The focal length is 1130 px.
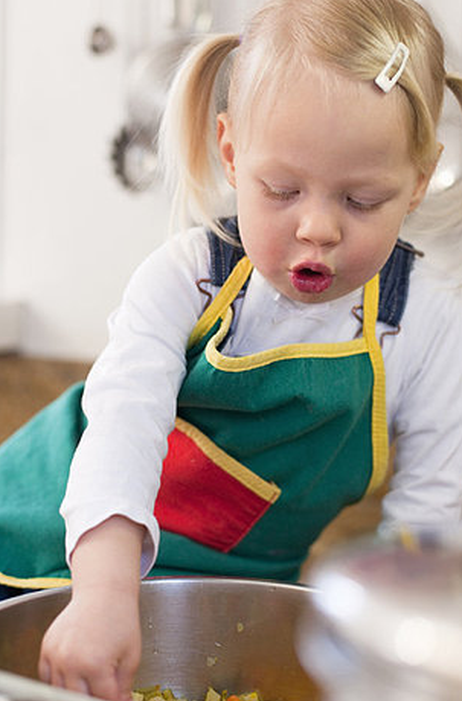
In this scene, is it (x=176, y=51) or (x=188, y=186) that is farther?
(x=176, y=51)

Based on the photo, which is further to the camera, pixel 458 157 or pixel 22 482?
pixel 458 157

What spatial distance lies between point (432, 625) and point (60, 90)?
1.24 m

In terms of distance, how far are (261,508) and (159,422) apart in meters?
0.18

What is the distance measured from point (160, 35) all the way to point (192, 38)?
2.6 inches

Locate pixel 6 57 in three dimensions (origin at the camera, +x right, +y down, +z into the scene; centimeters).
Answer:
(-29, -38, 145)

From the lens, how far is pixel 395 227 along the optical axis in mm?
690

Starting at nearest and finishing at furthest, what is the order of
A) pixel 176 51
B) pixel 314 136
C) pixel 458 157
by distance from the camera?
pixel 314 136, pixel 458 157, pixel 176 51

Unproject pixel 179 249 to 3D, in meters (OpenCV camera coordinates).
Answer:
(-0.04, -0.07, 0.82)

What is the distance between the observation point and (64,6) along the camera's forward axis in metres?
1.41

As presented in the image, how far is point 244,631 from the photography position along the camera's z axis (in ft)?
2.09

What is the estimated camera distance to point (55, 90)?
1423mm

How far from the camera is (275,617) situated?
63 centimetres

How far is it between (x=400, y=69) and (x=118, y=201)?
78cm

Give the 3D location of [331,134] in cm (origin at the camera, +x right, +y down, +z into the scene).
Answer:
(6, -12, 63)

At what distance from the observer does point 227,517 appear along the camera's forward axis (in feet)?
2.75

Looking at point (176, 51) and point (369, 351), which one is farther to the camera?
point (176, 51)

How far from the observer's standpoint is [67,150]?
1.42 metres

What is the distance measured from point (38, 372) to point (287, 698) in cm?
85

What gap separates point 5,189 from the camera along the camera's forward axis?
147 centimetres

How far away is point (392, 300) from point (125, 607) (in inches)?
14.8

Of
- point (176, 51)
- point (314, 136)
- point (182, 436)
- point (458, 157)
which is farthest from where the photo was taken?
point (176, 51)

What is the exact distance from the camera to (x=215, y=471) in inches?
32.4
